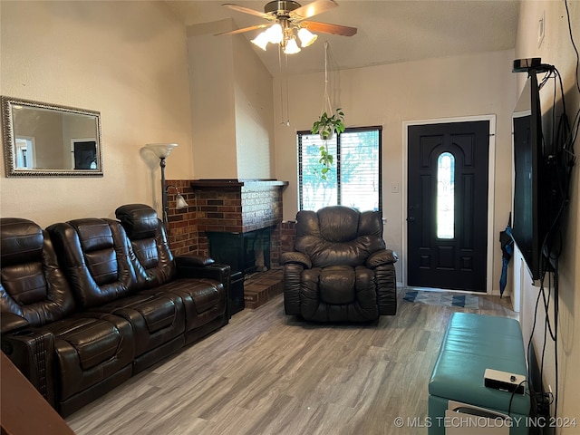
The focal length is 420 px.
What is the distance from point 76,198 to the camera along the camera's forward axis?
348 centimetres

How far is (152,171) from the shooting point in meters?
4.27

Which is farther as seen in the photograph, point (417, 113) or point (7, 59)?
point (417, 113)

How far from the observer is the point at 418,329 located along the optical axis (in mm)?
3711

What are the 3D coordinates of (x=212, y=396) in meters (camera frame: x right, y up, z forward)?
(-0.49, -1.14, 2.65)

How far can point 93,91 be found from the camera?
11.8ft

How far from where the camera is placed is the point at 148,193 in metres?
4.21

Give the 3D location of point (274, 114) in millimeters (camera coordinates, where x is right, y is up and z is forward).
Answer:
(-208, 1350, 5477)

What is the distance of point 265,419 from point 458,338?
1.20 m

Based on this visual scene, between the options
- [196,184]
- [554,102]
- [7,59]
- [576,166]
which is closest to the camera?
[576,166]

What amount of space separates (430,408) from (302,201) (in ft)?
12.3

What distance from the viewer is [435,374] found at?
2.01 meters

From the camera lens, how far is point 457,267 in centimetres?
481

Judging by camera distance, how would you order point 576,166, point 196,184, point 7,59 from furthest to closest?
point 196,184 > point 7,59 > point 576,166

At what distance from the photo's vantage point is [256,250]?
531 cm

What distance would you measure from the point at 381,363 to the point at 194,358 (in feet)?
4.62

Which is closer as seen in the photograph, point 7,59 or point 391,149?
point 7,59

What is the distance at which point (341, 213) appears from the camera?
14.7 feet

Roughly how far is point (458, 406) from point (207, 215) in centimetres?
343

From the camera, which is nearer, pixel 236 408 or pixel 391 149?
pixel 236 408

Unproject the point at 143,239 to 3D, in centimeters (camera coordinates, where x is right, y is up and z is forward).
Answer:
(-131, -20, 374)

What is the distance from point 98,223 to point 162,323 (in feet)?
3.25

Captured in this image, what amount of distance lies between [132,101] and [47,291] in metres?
2.00
